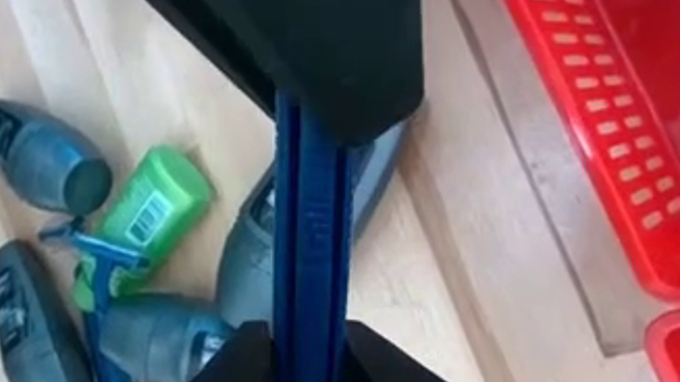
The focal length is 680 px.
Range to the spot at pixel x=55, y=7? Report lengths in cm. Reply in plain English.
Relative to the camera, the spot at pixel x=55, y=7 sits at a depth of 36.2 cm.
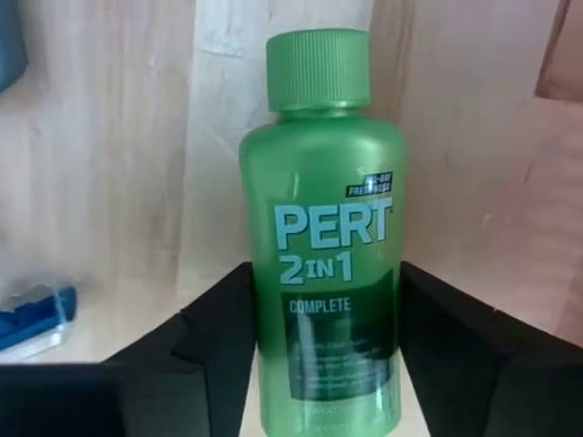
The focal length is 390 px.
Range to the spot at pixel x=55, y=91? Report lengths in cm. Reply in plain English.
Relative to the camera, the spot at pixel x=55, y=91 sits at a depth of 10.5 cm.
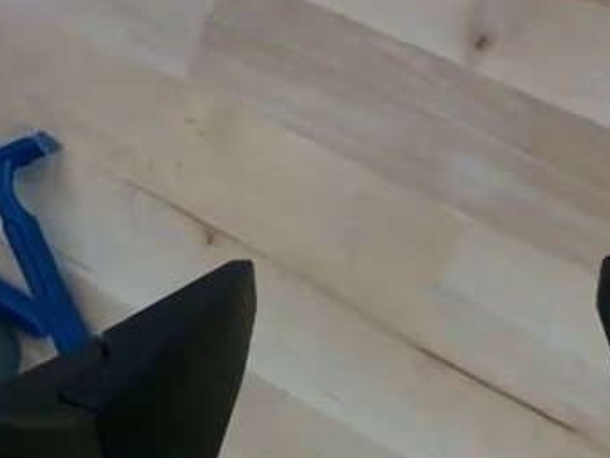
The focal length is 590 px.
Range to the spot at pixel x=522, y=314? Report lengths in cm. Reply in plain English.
Relative to the camera, the spot at pixel x=522, y=314 sits at a depth of 19.2 cm.
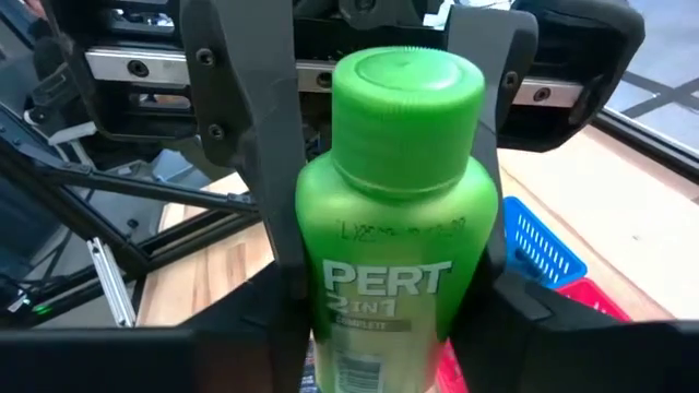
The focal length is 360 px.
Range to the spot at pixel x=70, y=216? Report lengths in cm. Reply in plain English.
Relative to the camera, the spot at pixel x=70, y=216 sits at a depth of 50.4 cm.
